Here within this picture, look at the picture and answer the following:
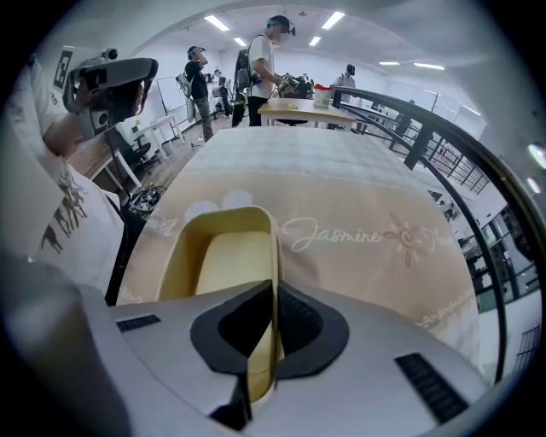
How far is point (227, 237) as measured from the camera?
0.181 metres

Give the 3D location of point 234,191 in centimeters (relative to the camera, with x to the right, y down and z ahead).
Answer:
(-8.7, -5.3, 25.9)

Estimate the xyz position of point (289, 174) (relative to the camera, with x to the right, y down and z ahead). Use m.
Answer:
(0.032, -0.099, 0.291)

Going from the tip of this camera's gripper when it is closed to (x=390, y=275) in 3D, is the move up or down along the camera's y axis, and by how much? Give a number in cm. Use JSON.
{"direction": "down", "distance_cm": 3.8}

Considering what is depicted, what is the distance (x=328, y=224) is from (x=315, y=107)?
1.331 metres

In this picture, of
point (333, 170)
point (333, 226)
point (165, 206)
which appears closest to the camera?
point (333, 226)

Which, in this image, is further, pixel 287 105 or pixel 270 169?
pixel 287 105

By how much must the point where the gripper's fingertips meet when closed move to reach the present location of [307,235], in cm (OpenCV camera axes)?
(5.7, -2.5, 9.1)

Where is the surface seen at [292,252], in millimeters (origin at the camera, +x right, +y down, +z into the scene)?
(24, 51, 181)

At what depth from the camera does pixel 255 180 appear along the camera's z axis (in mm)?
278

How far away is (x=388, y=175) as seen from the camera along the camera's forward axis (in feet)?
1.008

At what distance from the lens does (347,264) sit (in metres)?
0.168

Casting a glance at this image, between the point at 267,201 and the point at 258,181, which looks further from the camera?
the point at 258,181

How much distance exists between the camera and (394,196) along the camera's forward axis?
0.252 meters

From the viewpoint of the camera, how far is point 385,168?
0.329m

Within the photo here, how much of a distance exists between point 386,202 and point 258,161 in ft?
1.098

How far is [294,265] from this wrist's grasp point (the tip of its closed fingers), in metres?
0.073

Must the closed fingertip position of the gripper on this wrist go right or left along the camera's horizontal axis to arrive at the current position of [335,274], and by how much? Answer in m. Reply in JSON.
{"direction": "right", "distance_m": 0.090}

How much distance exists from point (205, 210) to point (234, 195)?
0.065 m

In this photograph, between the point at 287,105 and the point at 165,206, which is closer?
the point at 165,206

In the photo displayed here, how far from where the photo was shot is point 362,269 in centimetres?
16.1

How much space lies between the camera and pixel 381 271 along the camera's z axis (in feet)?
0.511

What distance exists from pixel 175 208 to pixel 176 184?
9.6 cm

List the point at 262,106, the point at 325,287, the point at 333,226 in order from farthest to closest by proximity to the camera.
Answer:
the point at 262,106, the point at 333,226, the point at 325,287

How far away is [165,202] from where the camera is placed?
0.246 metres

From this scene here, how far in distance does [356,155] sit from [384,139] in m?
2.452

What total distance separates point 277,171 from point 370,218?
0.737 ft
